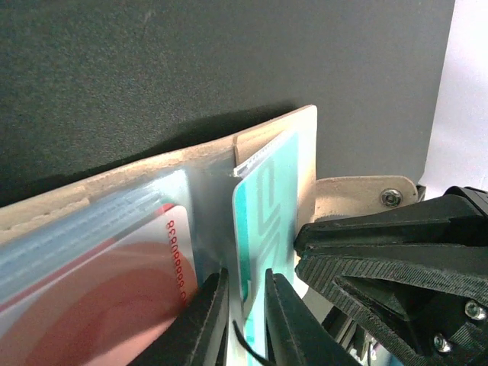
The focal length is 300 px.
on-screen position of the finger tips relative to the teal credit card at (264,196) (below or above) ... below
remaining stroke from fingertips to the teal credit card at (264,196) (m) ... 0.012
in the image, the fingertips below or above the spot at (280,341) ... above
